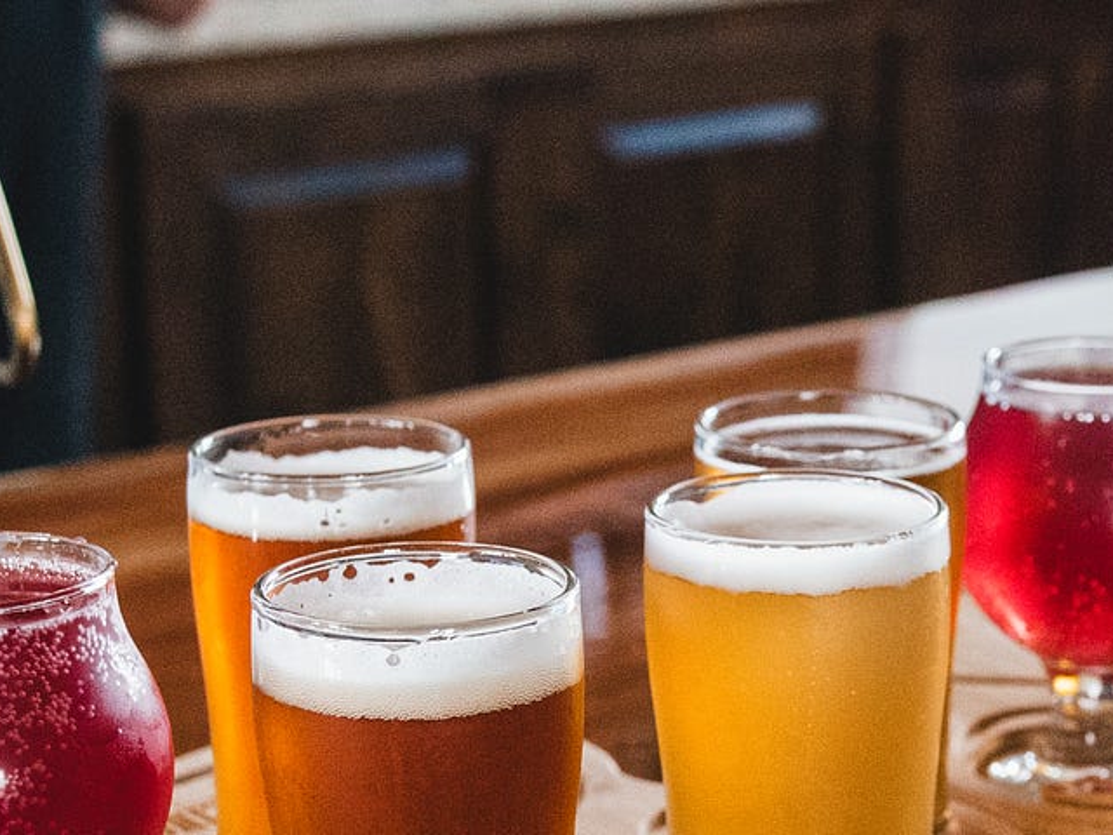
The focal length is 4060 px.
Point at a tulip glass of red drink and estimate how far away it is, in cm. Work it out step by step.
Pixel: (1101, 543)
Opposite edges: (1101, 343), (1101, 806)
Apparent size = 806 - 343 = 463 px
Physical size: about 11.2 cm
Distance = focal length * physical size / apparent size = 4060 * 11.2 / 463 = 98.2 cm
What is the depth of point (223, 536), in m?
0.914
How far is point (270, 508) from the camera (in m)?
0.908
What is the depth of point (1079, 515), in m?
0.976
